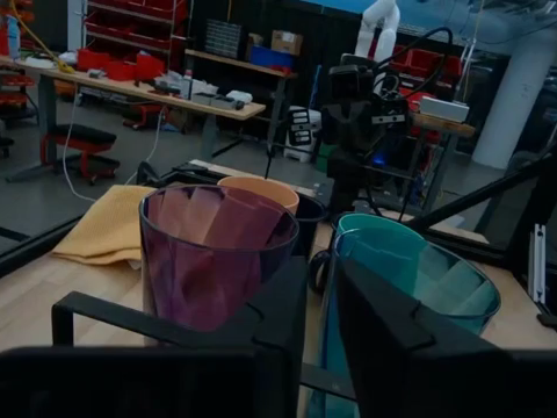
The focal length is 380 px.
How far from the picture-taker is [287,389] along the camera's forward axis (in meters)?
0.060

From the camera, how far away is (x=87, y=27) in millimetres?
4381

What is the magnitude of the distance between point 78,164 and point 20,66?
776 millimetres

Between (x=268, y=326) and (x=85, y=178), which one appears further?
(x=85, y=178)

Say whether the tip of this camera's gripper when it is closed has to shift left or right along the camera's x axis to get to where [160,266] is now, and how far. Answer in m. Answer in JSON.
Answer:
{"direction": "left", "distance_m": 0.072}

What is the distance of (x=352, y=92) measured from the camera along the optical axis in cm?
57.7

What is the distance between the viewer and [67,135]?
2.767 m

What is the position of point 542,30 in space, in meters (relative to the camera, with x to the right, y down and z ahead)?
(3.294, -2.223, 4.534)

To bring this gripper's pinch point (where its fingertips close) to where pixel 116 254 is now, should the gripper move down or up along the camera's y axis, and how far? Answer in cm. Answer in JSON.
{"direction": "down", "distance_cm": 3.9}

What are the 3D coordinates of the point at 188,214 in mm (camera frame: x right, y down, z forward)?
(-57, 3, 242)

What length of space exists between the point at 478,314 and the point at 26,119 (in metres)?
4.280

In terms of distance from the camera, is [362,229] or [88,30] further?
[88,30]

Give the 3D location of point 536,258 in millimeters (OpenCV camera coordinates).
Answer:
(481, 92, 675)

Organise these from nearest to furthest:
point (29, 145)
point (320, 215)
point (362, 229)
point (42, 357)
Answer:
point (42, 357) < point (362, 229) < point (320, 215) < point (29, 145)

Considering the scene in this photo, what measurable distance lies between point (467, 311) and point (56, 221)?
2487mm

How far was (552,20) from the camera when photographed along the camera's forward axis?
4538mm

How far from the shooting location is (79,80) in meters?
2.268

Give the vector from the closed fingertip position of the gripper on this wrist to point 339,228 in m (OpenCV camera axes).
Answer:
(0.036, -0.004, 0.201)

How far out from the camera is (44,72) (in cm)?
230.0

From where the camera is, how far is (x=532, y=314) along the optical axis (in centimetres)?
59.3

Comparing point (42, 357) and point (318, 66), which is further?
point (318, 66)

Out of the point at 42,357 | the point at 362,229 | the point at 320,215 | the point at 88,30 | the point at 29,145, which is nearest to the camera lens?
the point at 42,357

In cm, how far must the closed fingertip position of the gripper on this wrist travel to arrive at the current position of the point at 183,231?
15.2

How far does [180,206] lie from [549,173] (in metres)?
0.702

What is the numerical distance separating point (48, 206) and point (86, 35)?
9.726 ft

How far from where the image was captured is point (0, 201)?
91.67 inches

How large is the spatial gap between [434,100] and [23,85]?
3.481 m
